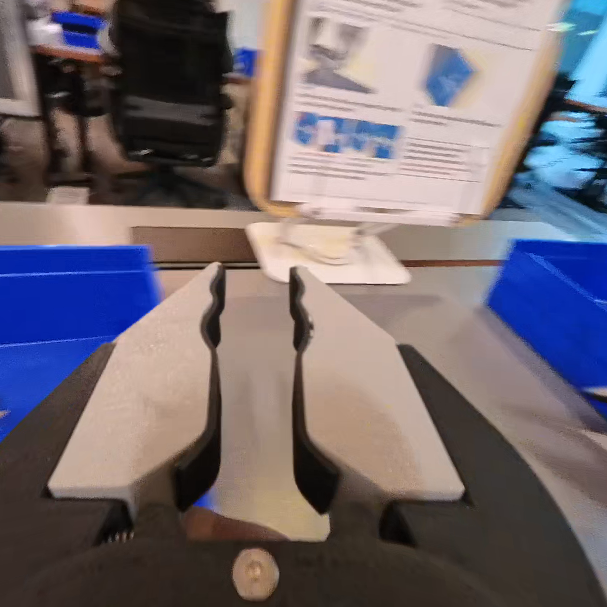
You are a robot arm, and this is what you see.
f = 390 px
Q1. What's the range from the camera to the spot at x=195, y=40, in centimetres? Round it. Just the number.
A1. 160

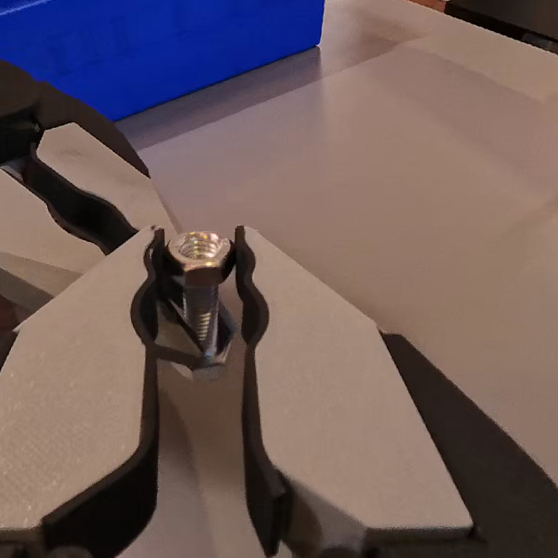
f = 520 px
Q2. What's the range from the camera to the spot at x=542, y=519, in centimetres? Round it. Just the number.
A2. 7

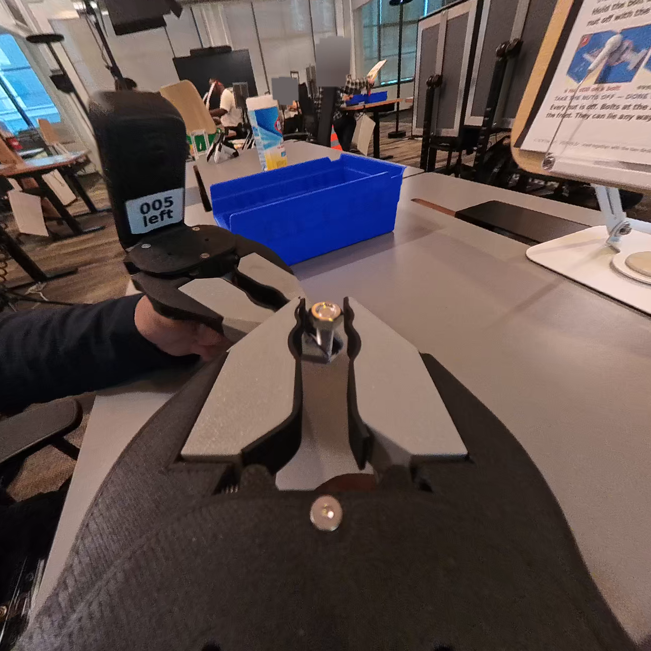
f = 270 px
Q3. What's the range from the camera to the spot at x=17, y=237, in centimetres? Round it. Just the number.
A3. 348

